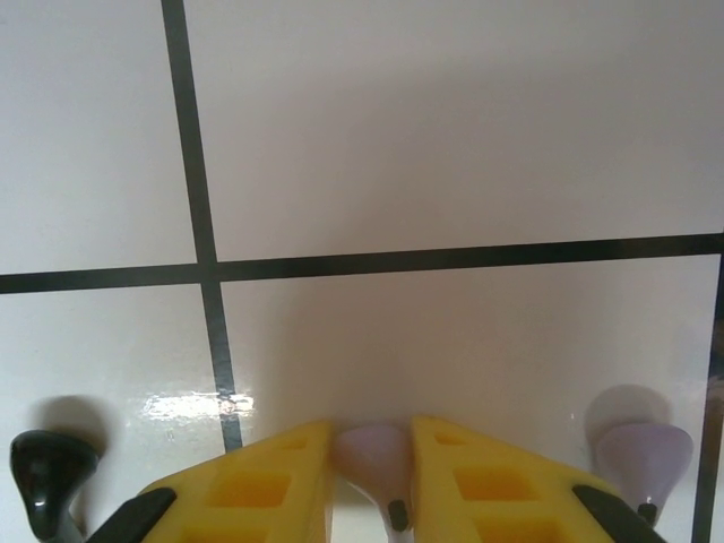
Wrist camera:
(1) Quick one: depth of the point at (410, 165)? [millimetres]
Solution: 82 mm
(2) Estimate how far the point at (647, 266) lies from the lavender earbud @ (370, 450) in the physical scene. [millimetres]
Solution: 64 mm
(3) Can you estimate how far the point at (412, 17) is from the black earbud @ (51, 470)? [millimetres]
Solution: 110 mm
